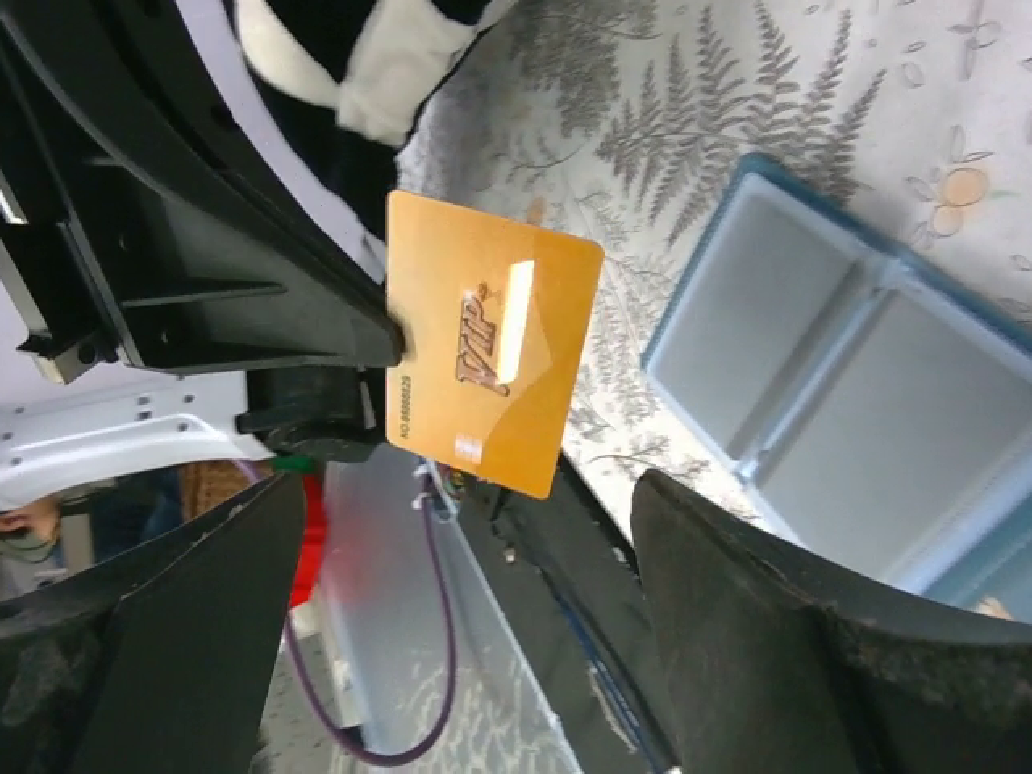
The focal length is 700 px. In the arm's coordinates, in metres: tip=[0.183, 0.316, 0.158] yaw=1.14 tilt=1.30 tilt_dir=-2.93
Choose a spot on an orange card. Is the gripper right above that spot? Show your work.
Orange card: at (494, 278)
Going straight down, the gripper lands at: (900, 454)
Offset right in the image ≈ -0.014 m
Offset up in the image ≈ 0.047 m
Image right, in the arm's axes = (cos(yaw), sin(yaw)) = (cos(1.14), sin(1.14)) = (0.418, 0.909)
Image up, in the arm's axes = (-sin(yaw), cos(yaw)) = (-0.909, 0.418)
Move = offset right × image right + offset up × image up = -0.014 × (0.418, 0.909) + 0.047 × (-0.909, 0.418) = (-0.049, 0.007) m
Target = tip + move = (0.183, 0.316) + (-0.049, 0.007) = (0.134, 0.323) m
Length of the move = √((-0.049)² + 0.007²) = 0.049 m
Lined up (within 0.02 m)? 0.049 ≥ 0.02, so no
